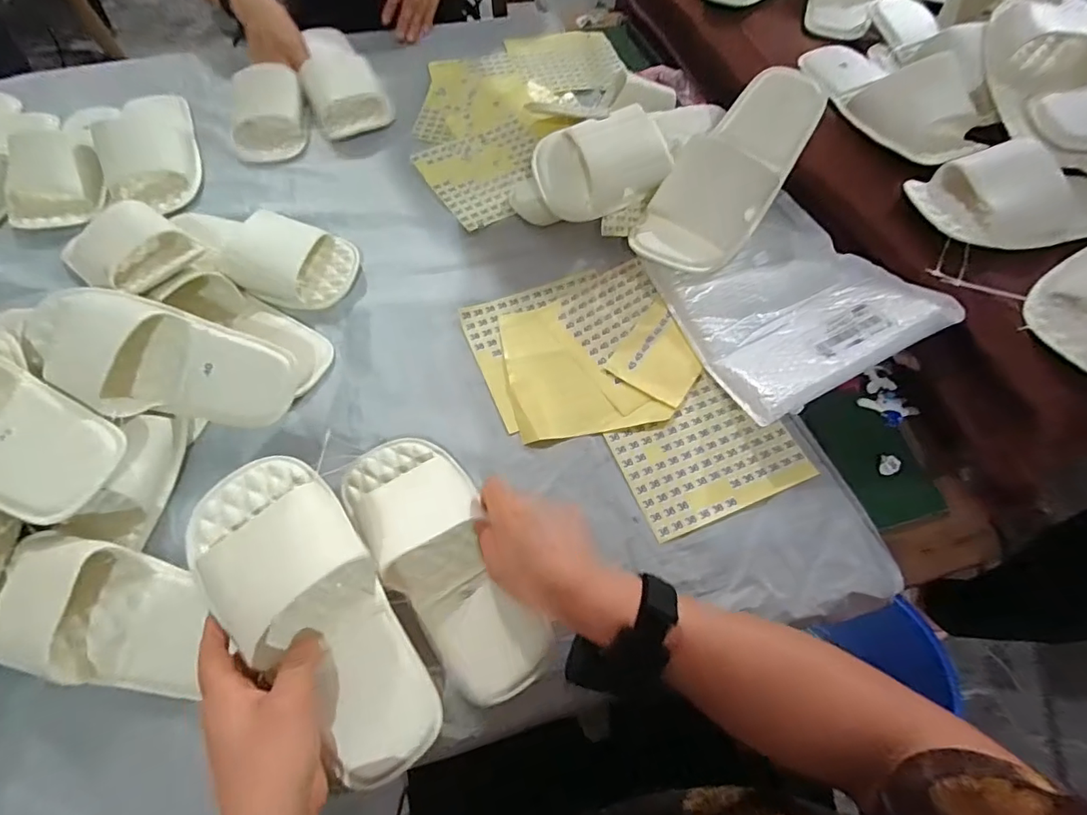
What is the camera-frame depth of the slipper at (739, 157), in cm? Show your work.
Opposite edges: (791, 67), (671, 268)
Real size across the view ≈ 26.0 cm
Size in the image = sqrt((791 - 671)^2 + (268 - 67)^2) = 234 px
Focal length ≈ 510 px
Distance from the camera = focal length * real size / size in the image = 510 * 26.0 / 234 = 56.7 cm
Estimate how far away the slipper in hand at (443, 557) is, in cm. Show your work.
Opposite edges: (378, 445), (517, 694)
Real size across the view ≈ 23.1 cm
Size in the image = sqrt((517 - 378)^2 + (694 - 445)^2) = 285 px
Distance from the camera = focal length * real size / size in the image = 510 * 23.1 / 285 = 41.3 cm
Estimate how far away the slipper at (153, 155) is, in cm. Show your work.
Opposite edges: (163, 95), (163, 214)
Real size across the view ≈ 14.9 cm
Size in the image = 214 - 95 = 119 px
Distance from the camera = focal length * real size / size in the image = 510 * 14.9 / 119 = 63.9 cm
